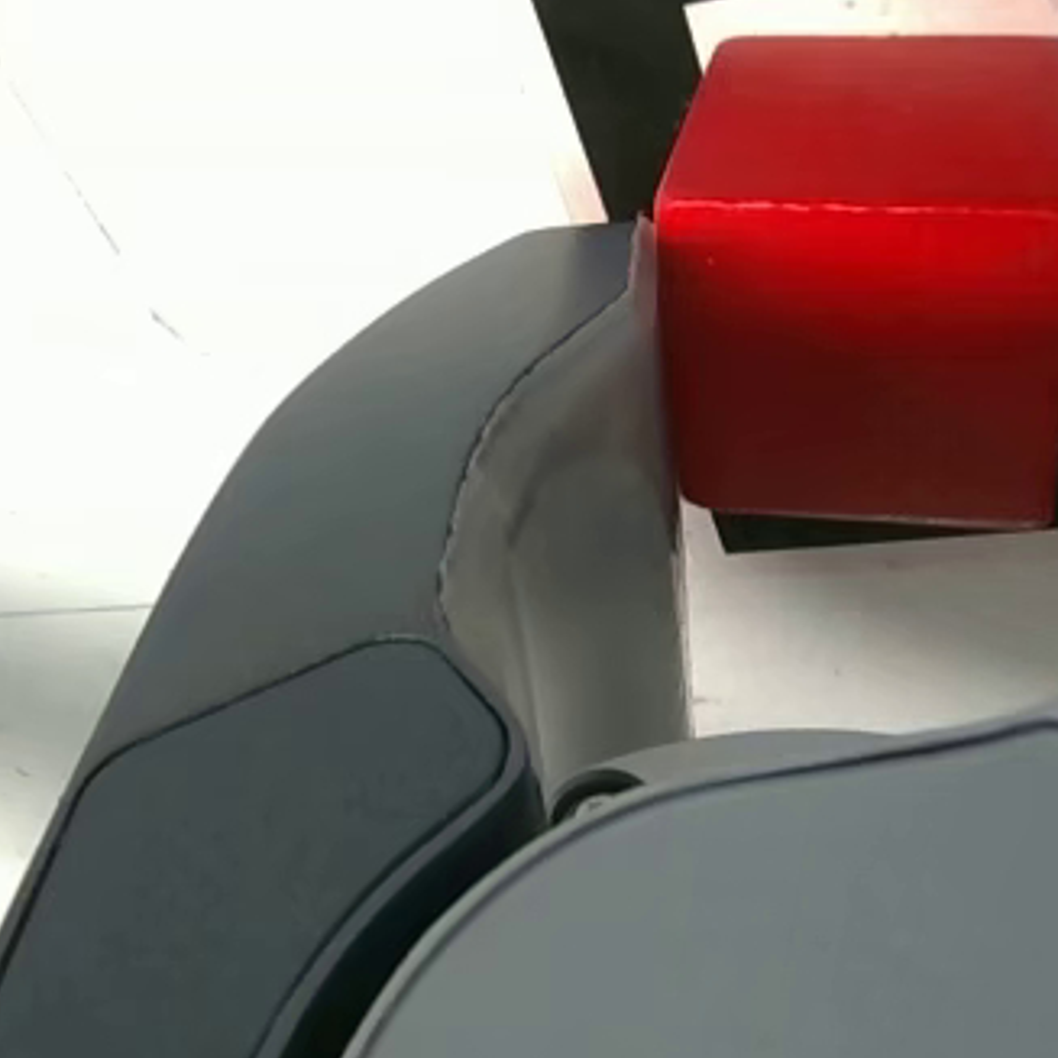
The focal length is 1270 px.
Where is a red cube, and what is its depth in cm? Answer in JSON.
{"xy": [871, 221], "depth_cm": 11.7}
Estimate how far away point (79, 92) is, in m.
0.176
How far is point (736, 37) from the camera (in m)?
0.151
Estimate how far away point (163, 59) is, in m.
0.170
